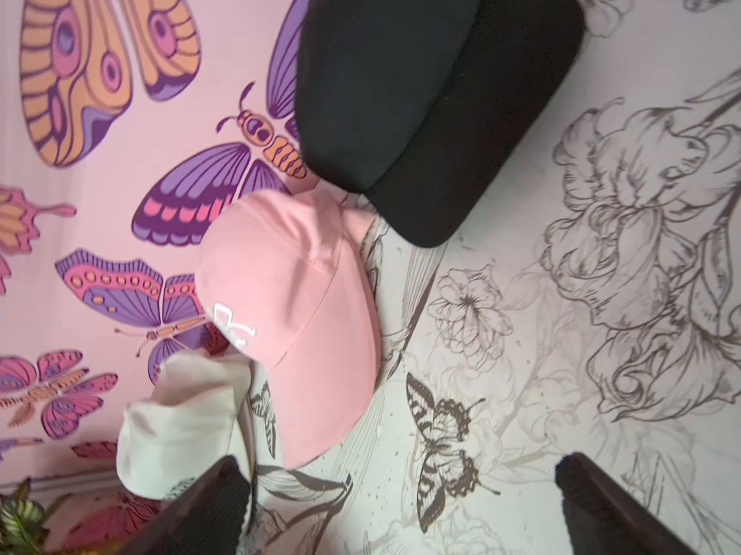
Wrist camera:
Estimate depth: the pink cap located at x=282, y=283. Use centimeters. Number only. 25.3
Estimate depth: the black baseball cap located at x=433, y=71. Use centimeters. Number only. 22.7
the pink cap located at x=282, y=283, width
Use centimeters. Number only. 12.6
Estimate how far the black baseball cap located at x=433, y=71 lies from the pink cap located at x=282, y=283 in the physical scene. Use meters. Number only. 0.173
